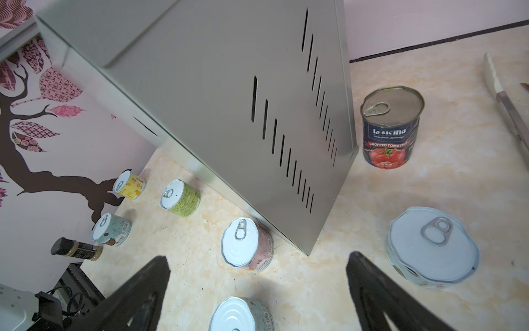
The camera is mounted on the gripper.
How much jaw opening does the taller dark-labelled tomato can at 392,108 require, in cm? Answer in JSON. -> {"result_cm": 7.7}
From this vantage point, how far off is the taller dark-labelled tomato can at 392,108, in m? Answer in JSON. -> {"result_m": 0.261}
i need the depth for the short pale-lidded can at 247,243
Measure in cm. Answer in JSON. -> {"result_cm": 30.1}
